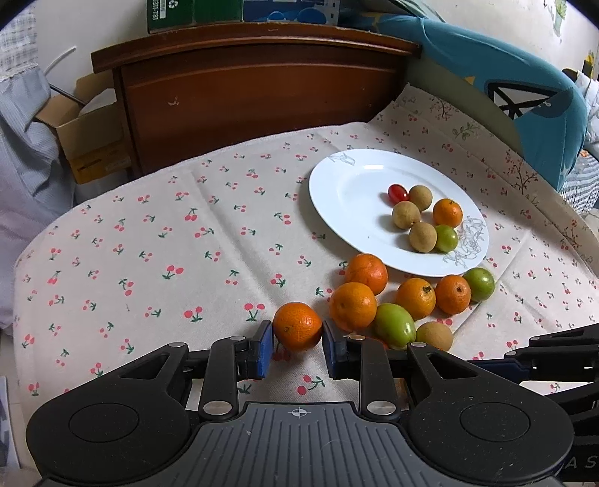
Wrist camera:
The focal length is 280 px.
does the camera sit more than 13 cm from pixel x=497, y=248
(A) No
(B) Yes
(B) Yes
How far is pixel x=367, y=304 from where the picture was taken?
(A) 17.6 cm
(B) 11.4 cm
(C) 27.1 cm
(A) 17.6 cm
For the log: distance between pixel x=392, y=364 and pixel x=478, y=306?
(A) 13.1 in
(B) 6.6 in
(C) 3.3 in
(B) 6.6 in
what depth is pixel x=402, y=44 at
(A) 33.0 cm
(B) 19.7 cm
(A) 33.0 cm
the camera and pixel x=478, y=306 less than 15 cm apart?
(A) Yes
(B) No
(B) No
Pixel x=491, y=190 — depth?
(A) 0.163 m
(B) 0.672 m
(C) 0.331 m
(C) 0.331 m
